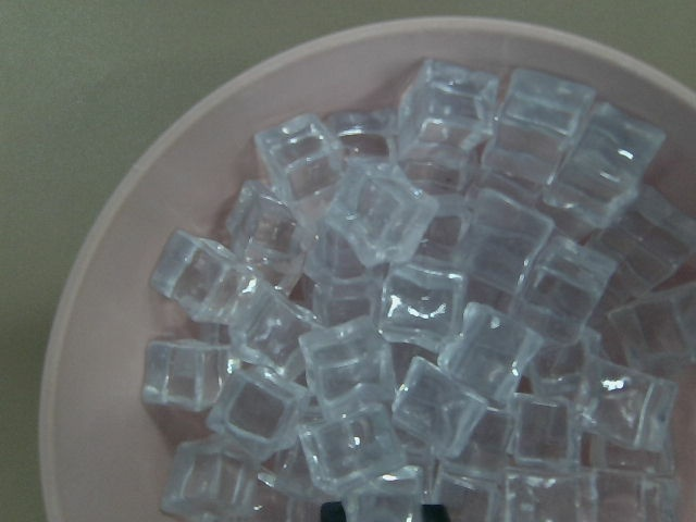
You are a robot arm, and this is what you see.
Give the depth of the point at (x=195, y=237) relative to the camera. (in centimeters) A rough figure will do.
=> Approx. 16 centimeters.
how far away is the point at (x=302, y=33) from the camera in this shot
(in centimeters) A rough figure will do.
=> Approx. 23 centimeters.
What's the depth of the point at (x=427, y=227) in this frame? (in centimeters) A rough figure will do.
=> Approx. 15 centimeters.
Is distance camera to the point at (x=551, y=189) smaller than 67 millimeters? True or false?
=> False.
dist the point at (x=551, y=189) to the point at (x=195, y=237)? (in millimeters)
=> Approx. 110 millimeters.
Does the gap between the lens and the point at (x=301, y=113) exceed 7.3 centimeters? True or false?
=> True.
